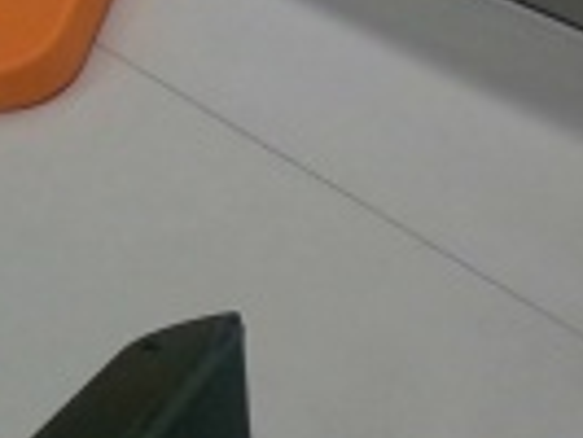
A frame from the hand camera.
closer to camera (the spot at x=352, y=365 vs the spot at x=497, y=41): spot at x=352, y=365
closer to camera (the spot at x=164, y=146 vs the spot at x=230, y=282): spot at x=230, y=282
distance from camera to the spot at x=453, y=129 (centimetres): 20.6
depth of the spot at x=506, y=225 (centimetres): 18.4
